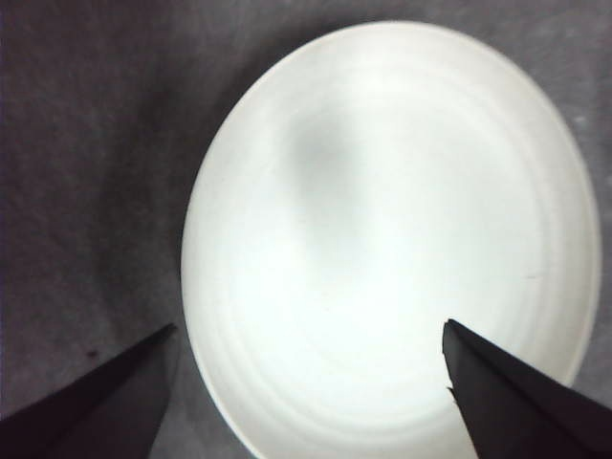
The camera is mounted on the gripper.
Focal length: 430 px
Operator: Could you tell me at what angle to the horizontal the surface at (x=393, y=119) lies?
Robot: 4 degrees.
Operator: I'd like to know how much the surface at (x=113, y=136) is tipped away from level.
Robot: 0 degrees.
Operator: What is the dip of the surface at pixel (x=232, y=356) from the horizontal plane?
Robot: 37 degrees.
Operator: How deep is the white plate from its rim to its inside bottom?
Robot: 21mm.
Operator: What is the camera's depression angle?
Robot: 71 degrees.
